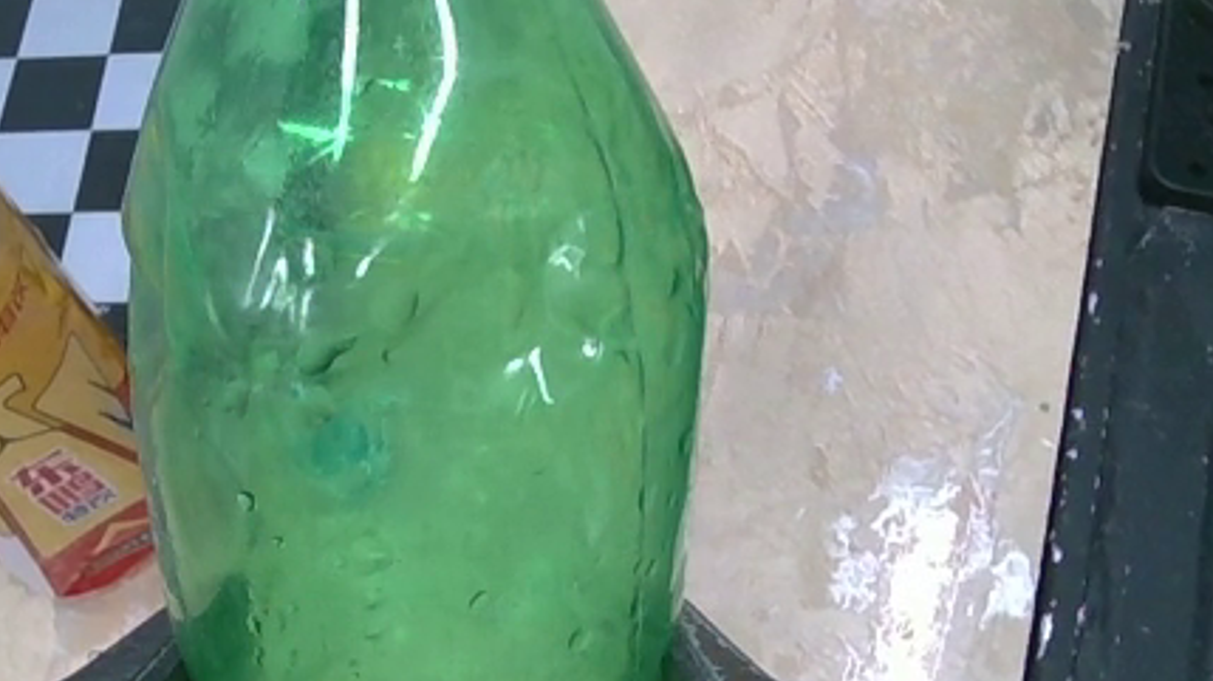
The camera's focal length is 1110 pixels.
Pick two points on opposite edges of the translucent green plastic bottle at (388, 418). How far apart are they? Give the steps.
Actual size ≈ 5.2 cm
Edge pixels: (134, 418), (696, 418)
Size in the image = 696 − 134 = 562 px
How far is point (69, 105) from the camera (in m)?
0.40
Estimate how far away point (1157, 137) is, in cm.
37.3
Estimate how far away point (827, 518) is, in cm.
33.3
